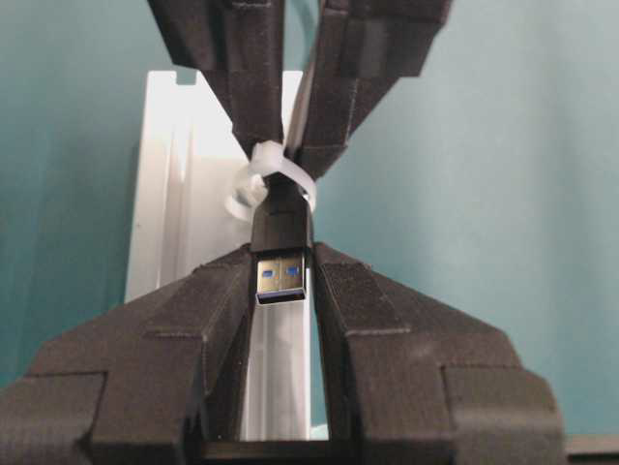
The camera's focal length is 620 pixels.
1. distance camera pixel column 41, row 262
Roughly 0.232 metres
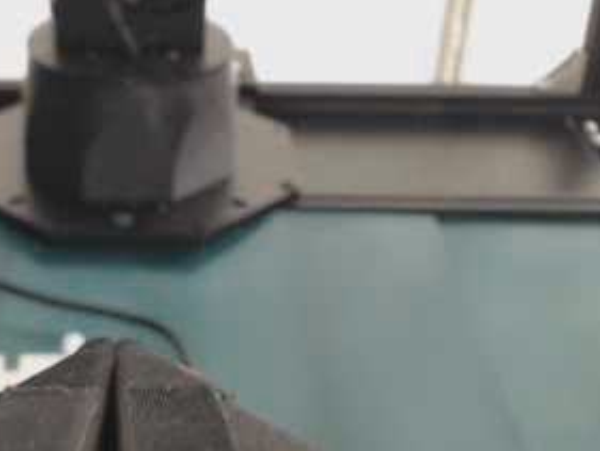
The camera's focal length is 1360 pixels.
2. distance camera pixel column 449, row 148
Roughly 0.707 metres
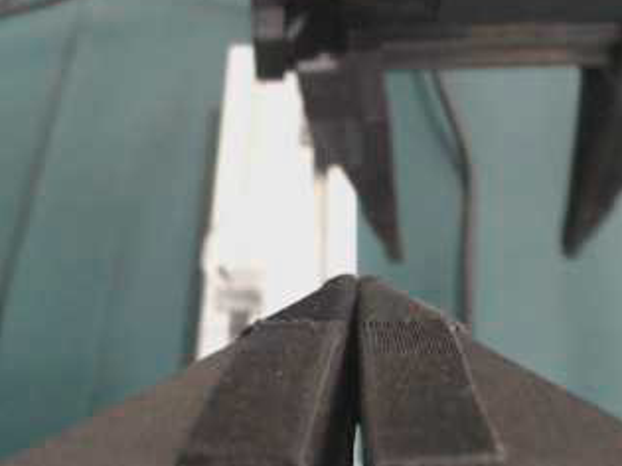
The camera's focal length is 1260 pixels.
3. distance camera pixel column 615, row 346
Roughly 0.458 metres
